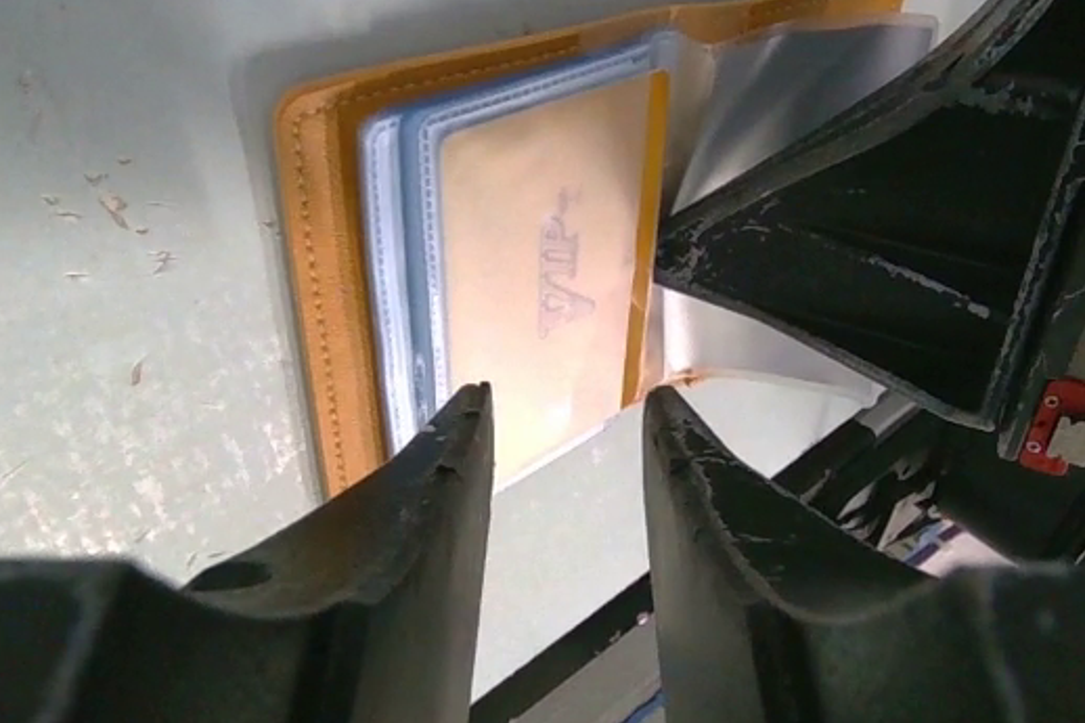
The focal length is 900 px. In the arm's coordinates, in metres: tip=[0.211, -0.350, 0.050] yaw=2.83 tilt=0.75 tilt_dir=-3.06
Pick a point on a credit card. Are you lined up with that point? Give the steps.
Credit card: pixel (543, 260)
Going straight down, the gripper lands at: (453, 317)
Gap right in the picture ≈ 0.022 m
Gap up in the picture ≈ 0.004 m
Picture right, in the arm's axes = (cos(yaw), sin(yaw)) = (cos(2.83), sin(2.83)) = (-0.952, 0.307)
Picture up, in the arm's axes = (-sin(yaw), cos(yaw)) = (-0.307, -0.952)
Move = gap right × picture right + gap up × picture up = 0.022 × (-0.952, 0.307) + 0.004 × (-0.307, -0.952) = (-0.022, 0.003) m
Goal = tip + move = (0.211, -0.350) + (-0.022, 0.003) = (0.189, -0.347) m
Distance to move = √((-0.022)² + 0.003²) = 0.022 m
Lined up (within 0.02 m)? 0.022 ≥ 0.02, so no
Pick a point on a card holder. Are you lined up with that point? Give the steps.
Card holder: pixel (311, 283)
Going straight down, the gripper lands at: (453, 317)
Gap right in the picture ≈ -0.022 m
Gap up in the picture ≈ 0.014 m
Picture right, in the arm's axes = (cos(yaw), sin(yaw)) = (cos(2.83), sin(2.83)) = (-0.952, 0.307)
Picture up, in the arm's axes = (-sin(yaw), cos(yaw)) = (-0.307, -0.952)
Move = gap right × picture right + gap up × picture up = -0.022 × (-0.952, 0.307) + 0.014 × (-0.307, -0.952) = (0.017, -0.020) m
Goal = tip + move = (0.211, -0.350) + (0.017, -0.020) = (0.228, -0.370) m
Distance to move = √(0.017² + (-0.020)²) = 0.026 m
Lined up (within 0.02 m)? 0.026 ≥ 0.02, so no
